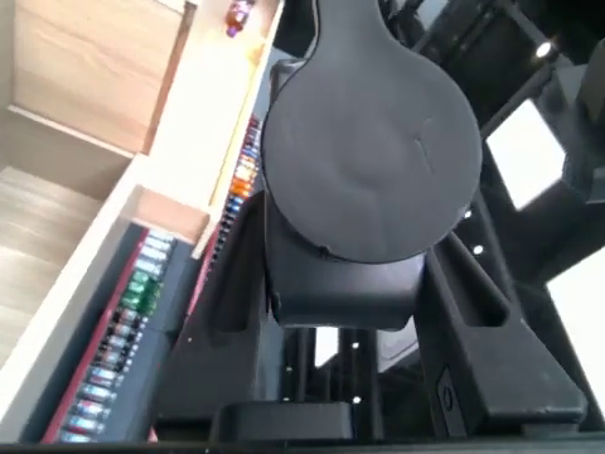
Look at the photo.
Q: pixel column 38, row 169 further than 60 cm from cam
A: Yes.
Q: How far is pixel column 32, row 75 from where the picture was taken? Round it.
A: 71 cm.
Q: Which is farther away in this picture, pixel column 255, row 339 or pixel column 15, row 259?
A: Pixel column 15, row 259.
Q: 60 cm: is pixel column 46, row 136 farther than that from the camera?
A: Yes.
Q: Is it pixel column 490, row 338 or pixel column 121, row 134 that's farther from the camera?
A: Pixel column 121, row 134.
Q: Distance, pixel column 490, row 338 to pixel column 46, row 136? Round it.
A: 91 cm.
